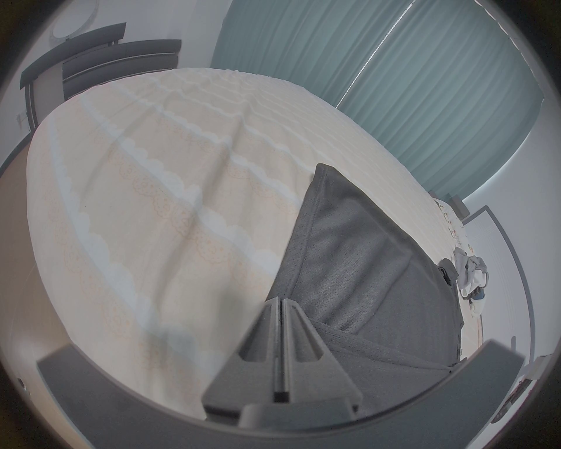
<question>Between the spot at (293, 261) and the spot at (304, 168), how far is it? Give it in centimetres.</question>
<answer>About 13.4 centimetres</answer>
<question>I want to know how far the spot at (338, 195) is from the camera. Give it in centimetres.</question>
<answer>About 17.6 centimetres</answer>
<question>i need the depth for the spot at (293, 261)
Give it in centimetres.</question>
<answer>About 11.8 centimetres</answer>
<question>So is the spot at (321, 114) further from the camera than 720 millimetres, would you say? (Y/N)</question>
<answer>N</answer>
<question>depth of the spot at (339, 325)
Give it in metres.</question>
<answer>About 0.103 metres</answer>
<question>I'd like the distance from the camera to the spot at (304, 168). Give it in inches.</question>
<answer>About 7.8 inches</answer>
